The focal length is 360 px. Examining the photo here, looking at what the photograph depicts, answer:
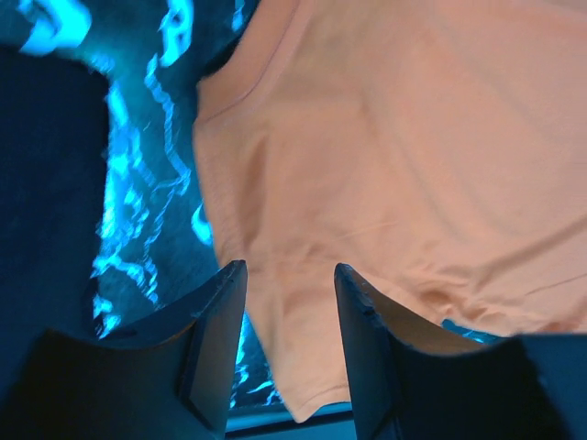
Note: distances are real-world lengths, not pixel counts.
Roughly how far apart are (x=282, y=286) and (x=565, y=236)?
277 mm

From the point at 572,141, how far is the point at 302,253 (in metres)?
0.234

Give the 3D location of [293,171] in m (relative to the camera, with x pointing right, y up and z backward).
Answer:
(-0.001, 0.033, -0.228)

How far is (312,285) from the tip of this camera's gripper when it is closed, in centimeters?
12.2

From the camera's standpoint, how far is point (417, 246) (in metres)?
0.284

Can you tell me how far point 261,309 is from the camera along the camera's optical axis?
0.257 metres

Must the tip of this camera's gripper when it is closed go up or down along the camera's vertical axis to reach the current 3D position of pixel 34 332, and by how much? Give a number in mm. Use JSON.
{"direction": "down", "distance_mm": 45}

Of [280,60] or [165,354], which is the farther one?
[280,60]

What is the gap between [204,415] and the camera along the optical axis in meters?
0.086

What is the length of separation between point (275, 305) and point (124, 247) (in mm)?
109

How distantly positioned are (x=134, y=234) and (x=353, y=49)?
6.69 inches

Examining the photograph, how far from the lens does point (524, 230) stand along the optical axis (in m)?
0.312

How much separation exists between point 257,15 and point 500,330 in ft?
1.240

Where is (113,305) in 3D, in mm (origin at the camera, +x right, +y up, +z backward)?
(-121, -55, -236)

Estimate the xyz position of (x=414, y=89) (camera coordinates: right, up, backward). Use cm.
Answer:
(7.5, 8.5, -22.5)

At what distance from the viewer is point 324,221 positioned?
250mm

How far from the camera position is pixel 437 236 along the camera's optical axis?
0.284m

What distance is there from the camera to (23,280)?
195mm

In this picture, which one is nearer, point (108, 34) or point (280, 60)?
point (108, 34)

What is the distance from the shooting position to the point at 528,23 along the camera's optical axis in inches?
8.88

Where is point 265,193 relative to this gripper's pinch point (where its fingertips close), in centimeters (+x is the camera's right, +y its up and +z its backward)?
(-1.7, 3.8, -8.0)

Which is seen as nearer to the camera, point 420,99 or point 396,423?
point 396,423

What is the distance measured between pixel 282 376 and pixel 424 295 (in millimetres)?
144

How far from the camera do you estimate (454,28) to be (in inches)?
8.43

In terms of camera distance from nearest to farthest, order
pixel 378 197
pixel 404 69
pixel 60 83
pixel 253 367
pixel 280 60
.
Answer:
pixel 60 83 < pixel 280 60 < pixel 404 69 < pixel 378 197 < pixel 253 367

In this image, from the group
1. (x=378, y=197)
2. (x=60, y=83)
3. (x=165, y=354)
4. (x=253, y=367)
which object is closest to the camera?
(x=165, y=354)

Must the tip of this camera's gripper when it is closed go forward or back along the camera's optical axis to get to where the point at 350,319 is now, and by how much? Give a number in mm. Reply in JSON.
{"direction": "back", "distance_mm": 32}
